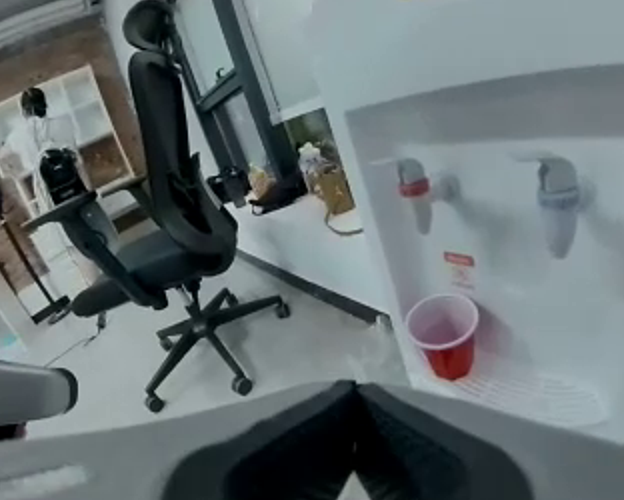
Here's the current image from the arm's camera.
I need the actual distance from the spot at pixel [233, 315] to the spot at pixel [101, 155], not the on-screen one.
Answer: 236cm
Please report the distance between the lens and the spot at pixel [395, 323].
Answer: 38cm
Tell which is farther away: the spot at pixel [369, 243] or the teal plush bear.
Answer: not in the image
